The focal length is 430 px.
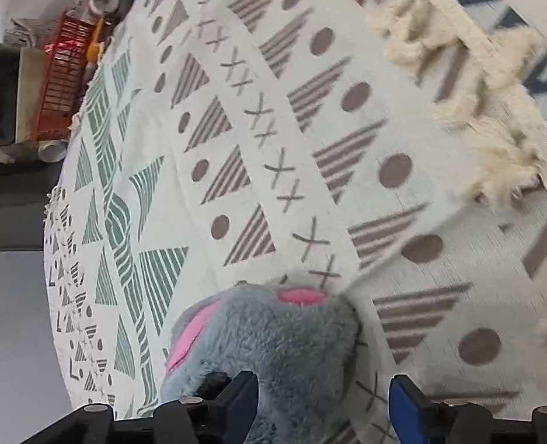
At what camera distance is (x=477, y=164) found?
0.433 ft

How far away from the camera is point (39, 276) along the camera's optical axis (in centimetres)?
158.4

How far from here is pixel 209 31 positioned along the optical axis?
0.290 meters

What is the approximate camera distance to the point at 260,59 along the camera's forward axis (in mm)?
258

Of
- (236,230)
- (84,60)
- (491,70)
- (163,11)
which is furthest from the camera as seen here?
(84,60)

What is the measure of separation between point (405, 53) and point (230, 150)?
131 mm

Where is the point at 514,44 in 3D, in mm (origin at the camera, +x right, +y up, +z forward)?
(81, 65, 127)

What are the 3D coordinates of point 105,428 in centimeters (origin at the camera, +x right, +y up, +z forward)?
(-3.5, -4.1, 7.7)

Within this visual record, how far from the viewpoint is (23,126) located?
54.9cm

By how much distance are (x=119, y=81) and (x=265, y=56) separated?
0.241m

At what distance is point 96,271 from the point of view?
1.566 feet

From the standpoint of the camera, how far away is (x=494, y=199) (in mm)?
126

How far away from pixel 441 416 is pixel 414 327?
0.077 meters

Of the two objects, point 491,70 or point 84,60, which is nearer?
point 491,70

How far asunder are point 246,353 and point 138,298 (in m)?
0.266

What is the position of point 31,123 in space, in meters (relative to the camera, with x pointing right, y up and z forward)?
(-0.353, 0.151, 0.554)

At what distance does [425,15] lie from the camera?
0.536 ft

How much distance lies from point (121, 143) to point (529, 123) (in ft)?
1.239

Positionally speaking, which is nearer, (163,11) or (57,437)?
(57,437)

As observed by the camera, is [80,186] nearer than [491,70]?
No

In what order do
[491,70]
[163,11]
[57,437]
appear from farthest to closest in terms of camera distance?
[163,11], [491,70], [57,437]

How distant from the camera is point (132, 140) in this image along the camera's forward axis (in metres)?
0.379

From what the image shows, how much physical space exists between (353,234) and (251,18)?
16.5 centimetres
